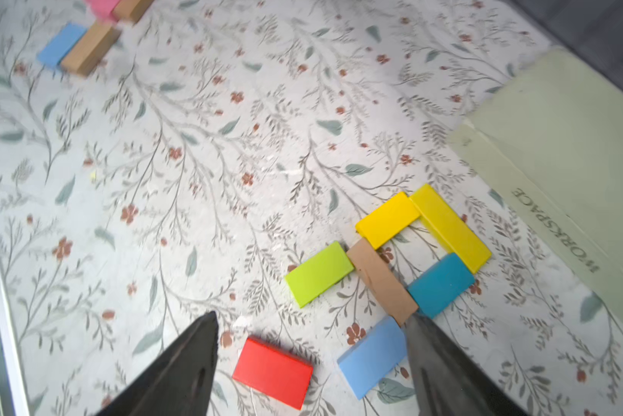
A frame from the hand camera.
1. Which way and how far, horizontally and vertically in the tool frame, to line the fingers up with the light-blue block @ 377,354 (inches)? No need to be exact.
2 inches right, then 5 inches down
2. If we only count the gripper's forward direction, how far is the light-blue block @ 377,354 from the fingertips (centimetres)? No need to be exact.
7 centimetres
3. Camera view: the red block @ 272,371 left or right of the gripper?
left
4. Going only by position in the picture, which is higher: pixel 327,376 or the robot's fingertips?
the robot's fingertips
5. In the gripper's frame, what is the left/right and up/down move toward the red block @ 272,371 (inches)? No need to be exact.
1 inch left, then 5 inches down
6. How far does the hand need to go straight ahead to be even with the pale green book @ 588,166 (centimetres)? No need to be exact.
18 centimetres
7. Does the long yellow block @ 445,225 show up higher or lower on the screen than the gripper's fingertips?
higher
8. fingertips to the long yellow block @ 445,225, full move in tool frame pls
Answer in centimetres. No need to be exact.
13 centimetres right, then 6 centimetres down, then 16 centimetres forward
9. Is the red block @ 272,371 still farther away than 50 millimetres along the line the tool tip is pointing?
yes
